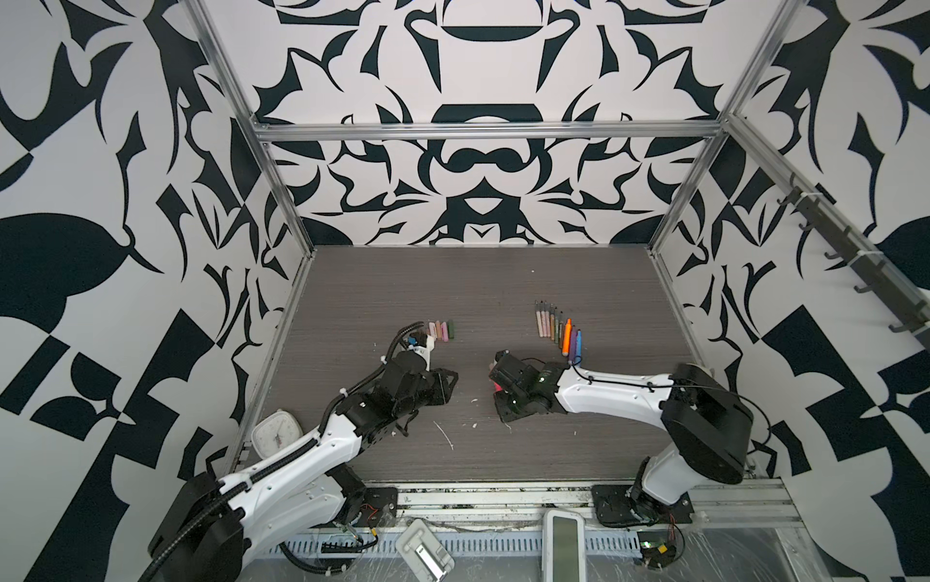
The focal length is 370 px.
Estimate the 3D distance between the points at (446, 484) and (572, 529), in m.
0.261
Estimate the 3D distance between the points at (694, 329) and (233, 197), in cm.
130.9
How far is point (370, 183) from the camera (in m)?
1.089
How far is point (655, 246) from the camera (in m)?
1.253
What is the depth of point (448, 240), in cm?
124.8
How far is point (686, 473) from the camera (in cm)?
54.0
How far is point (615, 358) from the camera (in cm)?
97.5
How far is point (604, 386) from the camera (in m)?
0.553
